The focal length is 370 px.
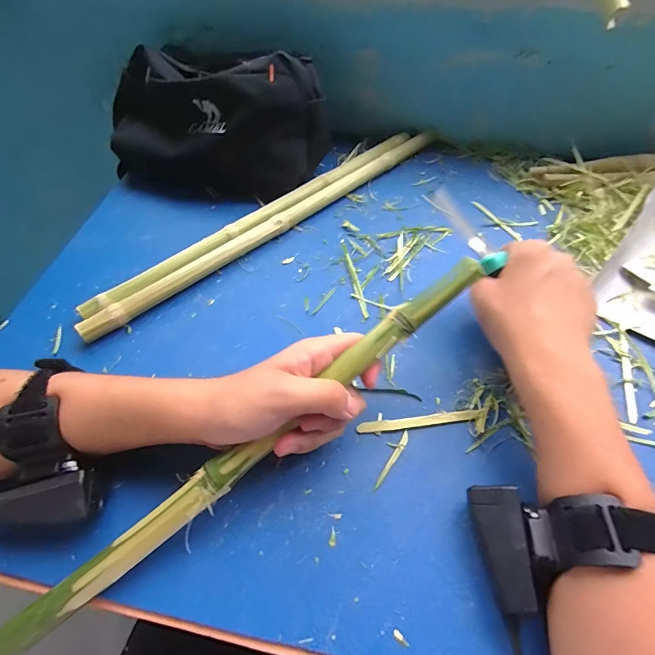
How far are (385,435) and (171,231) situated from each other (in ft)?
1.142

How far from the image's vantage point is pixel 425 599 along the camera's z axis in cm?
23.9

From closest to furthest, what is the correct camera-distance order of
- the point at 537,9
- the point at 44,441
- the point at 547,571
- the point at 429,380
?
the point at 547,571
the point at 44,441
the point at 429,380
the point at 537,9

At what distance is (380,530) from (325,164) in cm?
45.2

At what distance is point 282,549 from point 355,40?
55.5 centimetres

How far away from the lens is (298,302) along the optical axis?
379 mm

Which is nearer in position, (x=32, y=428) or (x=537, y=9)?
(x=32, y=428)

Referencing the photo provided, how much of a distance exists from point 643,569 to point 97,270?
50.4 centimetres

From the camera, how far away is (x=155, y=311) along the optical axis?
373 mm

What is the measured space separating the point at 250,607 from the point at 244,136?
1.462 feet

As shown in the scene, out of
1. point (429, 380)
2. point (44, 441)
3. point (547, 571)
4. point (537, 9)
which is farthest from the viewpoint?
point (537, 9)

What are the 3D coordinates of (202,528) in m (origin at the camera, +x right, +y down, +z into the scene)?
(-0.089, 0.143, 0.261)

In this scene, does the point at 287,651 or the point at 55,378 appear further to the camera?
the point at 55,378

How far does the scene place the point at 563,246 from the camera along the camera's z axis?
0.417m

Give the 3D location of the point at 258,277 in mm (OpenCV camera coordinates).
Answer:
(-75, -54, 400)

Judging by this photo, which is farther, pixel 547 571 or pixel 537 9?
pixel 537 9

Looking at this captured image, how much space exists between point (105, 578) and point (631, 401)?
1.373 ft

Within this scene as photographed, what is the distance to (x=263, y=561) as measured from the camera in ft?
0.825

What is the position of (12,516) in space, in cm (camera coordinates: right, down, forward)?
(-20.9, 12.6, 24.4)

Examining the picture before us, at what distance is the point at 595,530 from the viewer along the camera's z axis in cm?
20.0

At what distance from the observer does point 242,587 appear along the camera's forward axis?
24.4 centimetres

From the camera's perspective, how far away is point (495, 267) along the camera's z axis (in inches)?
12.28

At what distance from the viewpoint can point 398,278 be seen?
39.8 cm
